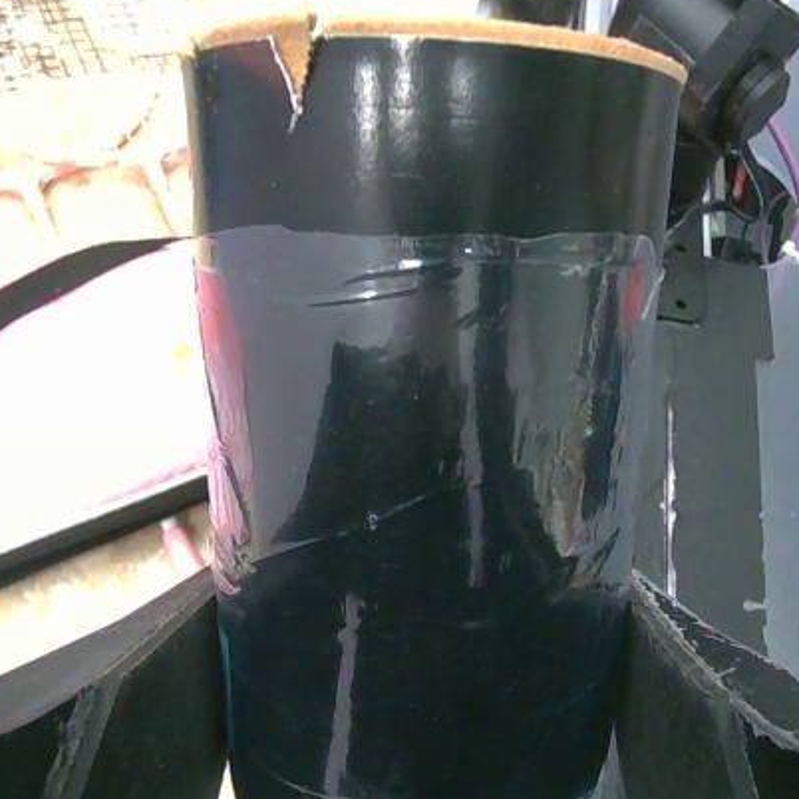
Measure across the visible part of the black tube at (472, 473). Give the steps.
Actual size: about 5.6 cm
Edges: (211, 473), (635, 473)
Size in the image = 635 - 211 = 424 px
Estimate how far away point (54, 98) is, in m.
0.434
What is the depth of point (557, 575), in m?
0.099
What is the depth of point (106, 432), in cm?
33.5
